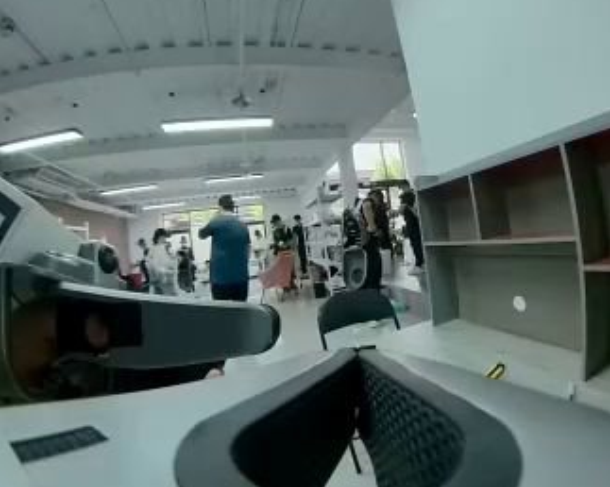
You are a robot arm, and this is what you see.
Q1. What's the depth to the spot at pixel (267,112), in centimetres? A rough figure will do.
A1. 368 cm

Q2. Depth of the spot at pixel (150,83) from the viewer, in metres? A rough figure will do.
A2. 2.68 m

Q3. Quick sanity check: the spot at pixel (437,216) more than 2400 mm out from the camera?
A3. no

